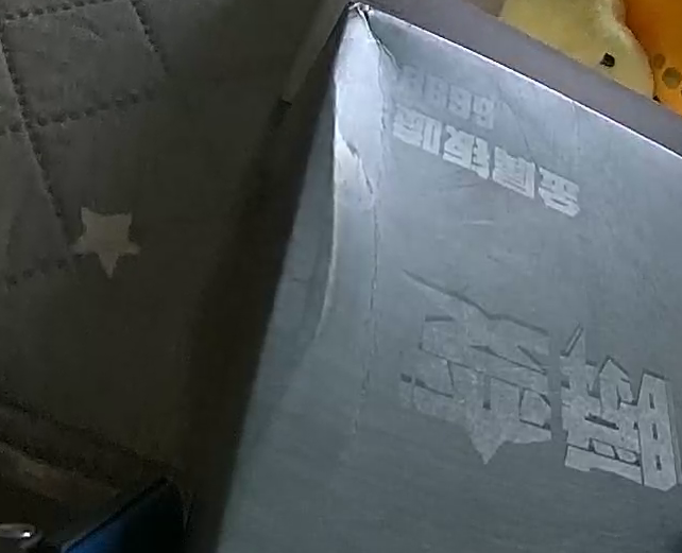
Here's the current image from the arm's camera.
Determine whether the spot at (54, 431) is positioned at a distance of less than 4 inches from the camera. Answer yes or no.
No.
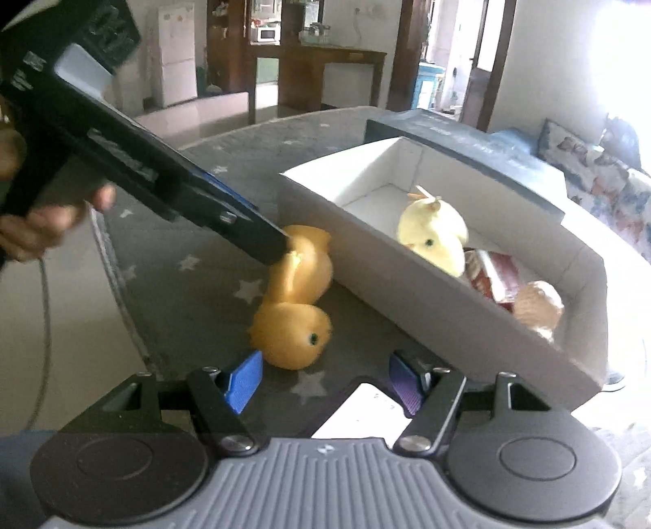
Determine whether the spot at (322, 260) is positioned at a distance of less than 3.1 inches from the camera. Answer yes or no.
No.
